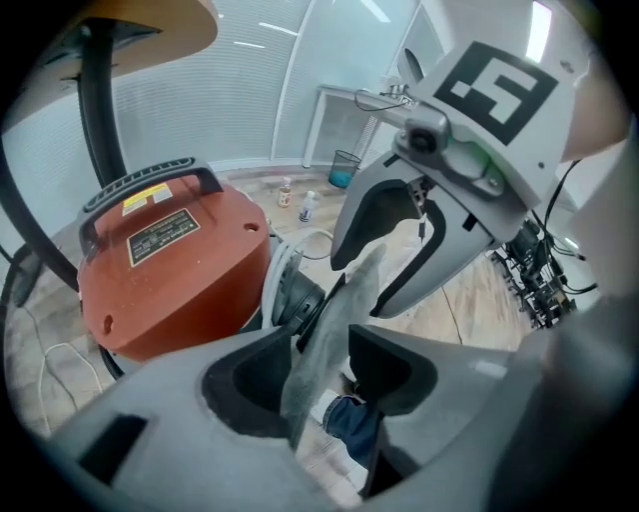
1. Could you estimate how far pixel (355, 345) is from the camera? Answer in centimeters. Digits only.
8.3
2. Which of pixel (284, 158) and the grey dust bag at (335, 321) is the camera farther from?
pixel (284, 158)
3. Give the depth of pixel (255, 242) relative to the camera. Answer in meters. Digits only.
0.106
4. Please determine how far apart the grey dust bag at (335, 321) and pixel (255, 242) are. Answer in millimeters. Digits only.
96
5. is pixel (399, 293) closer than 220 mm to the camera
yep
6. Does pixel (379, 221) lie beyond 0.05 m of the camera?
yep
